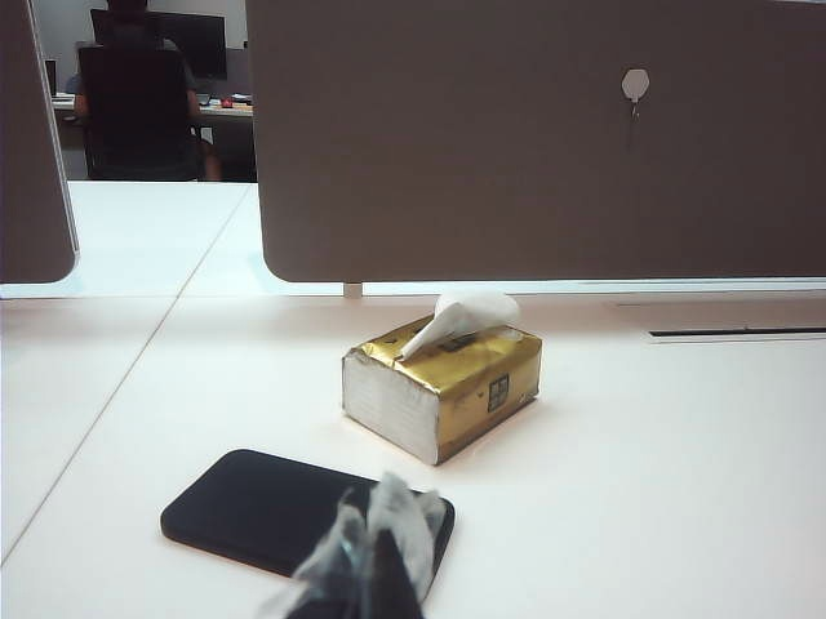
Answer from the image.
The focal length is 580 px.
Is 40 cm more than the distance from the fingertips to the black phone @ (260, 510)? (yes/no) Yes
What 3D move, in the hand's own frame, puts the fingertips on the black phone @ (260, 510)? 9.0 cm left, then 19.3 cm down, then 18.2 cm forward
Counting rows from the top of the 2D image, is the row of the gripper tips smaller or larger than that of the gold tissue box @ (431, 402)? Larger
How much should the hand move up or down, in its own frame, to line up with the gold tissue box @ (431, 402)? 16.6 cm down
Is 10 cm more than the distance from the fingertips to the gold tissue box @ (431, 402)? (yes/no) No
